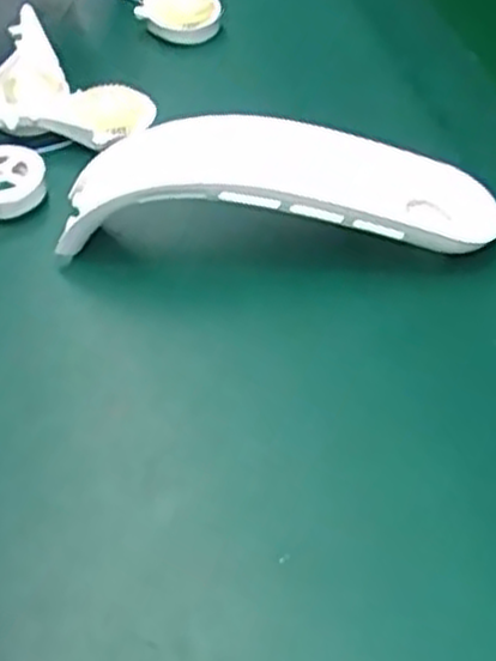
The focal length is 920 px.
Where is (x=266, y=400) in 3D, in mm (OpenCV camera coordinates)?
(7, 28, 371)

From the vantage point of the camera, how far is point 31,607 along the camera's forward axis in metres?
0.32

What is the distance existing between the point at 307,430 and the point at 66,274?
0.14 metres

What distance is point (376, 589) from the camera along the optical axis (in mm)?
321

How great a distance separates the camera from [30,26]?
1.682 feet

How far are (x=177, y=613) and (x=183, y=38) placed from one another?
347 millimetres

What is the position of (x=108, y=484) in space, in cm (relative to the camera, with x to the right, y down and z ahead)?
(-5.2, 5.7, 34.3)

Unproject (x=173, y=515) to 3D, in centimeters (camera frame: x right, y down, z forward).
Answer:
(-2.7, 6.6, 33.4)

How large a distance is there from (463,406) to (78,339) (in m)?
0.16

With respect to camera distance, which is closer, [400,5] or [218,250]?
[218,250]

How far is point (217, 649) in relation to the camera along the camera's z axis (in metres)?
0.30

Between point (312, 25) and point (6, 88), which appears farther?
point (312, 25)

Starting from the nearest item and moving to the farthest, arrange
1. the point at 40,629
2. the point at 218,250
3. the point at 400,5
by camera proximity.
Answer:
the point at 40,629 → the point at 218,250 → the point at 400,5

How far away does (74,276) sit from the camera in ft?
1.38

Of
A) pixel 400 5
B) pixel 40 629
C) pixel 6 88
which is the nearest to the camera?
pixel 40 629

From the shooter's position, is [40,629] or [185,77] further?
[185,77]

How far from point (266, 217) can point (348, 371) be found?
78mm

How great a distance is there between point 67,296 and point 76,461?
93mm

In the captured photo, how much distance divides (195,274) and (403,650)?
0.18 metres

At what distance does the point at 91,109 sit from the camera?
0.48m

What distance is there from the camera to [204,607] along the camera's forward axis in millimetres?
312

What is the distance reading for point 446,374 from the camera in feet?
1.22

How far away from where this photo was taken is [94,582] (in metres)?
0.32
